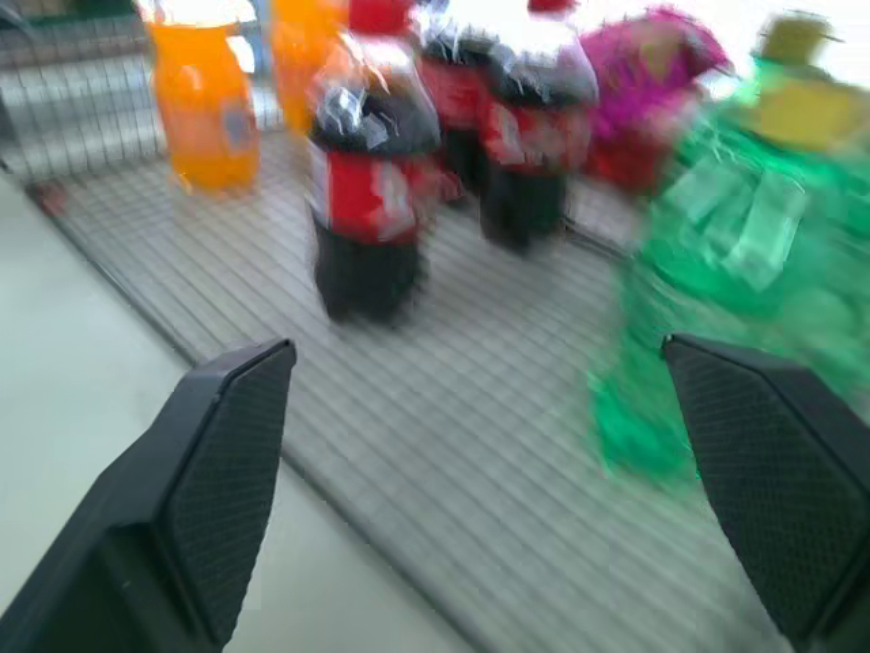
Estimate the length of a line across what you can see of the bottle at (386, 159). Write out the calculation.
Real span ≈ 5.6 cm
Edge pixels: (310, 158), (428, 161)
Span in pixels = √((428 − 310)² + (161 − 158)²) = 118 px
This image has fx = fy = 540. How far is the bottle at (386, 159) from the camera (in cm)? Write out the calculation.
Distance = focal length × real span ÷ span in pixels = 540 × 5.6 ÷ 118 = 25.6 cm
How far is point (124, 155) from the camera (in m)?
0.439
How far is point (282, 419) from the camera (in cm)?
9.4
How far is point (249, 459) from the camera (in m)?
0.079
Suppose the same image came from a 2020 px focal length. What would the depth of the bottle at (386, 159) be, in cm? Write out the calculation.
Distance = focal length × real span ÷ span in pixels = 2020 × 5.6 ÷ 118 = 95.9 cm
